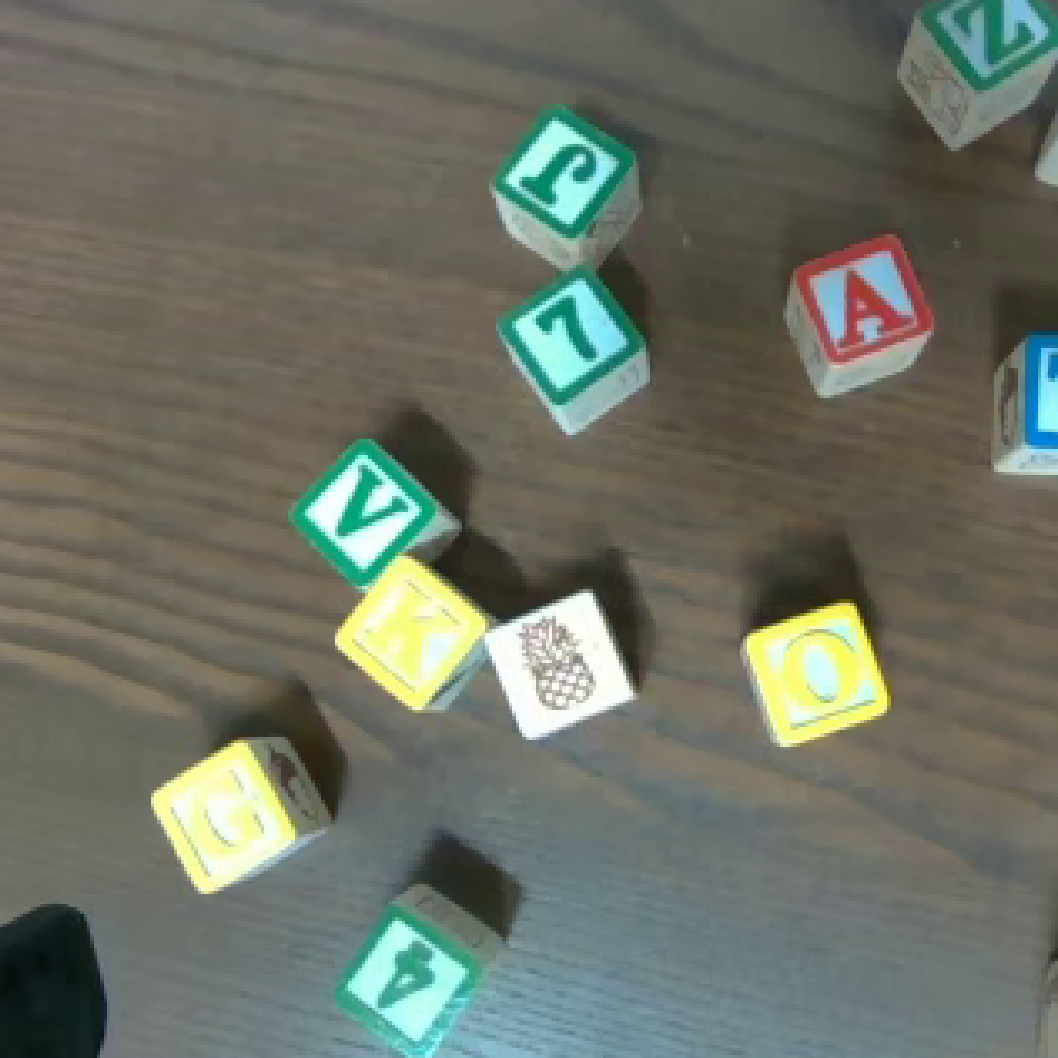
Input: I'm wondering whether the yellow-faced cube at 808,654 is less wide than 0.7in.
1. No 2. Yes
Output: 1. No
Input: Does the blank yellow cube at 242,815 measure wider than 3.5in across?
1. No 2. Yes
Output: 1. No
